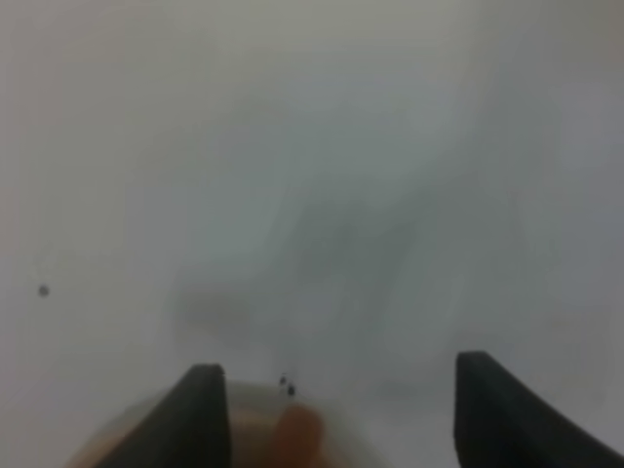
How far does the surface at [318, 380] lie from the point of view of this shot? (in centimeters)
About 17.3 centimeters.
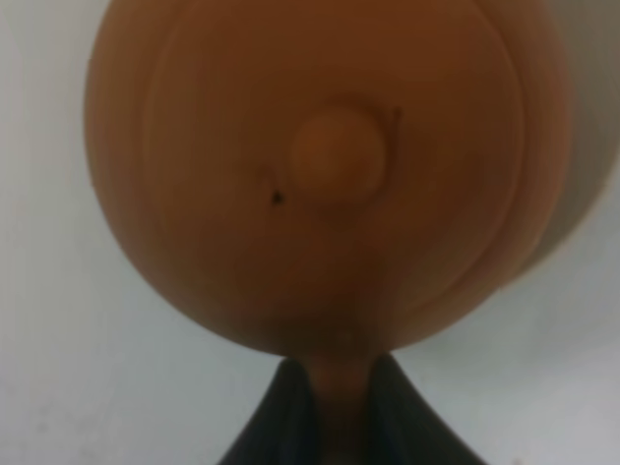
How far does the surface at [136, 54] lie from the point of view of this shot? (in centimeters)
About 15.3 centimeters.
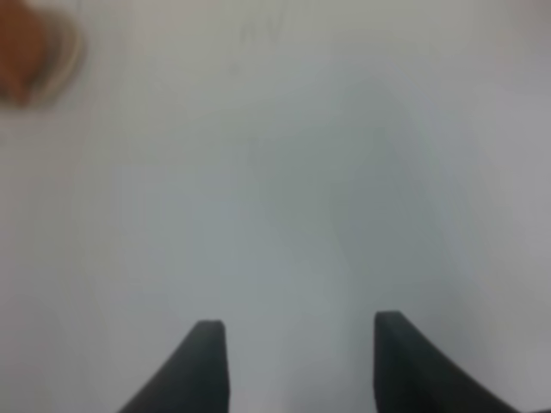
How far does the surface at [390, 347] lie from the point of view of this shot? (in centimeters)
About 10.1 centimeters.
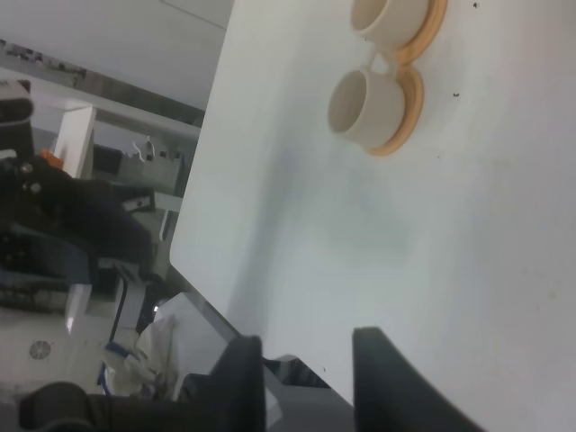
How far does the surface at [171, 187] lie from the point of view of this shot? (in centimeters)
About 340.8 centimeters.
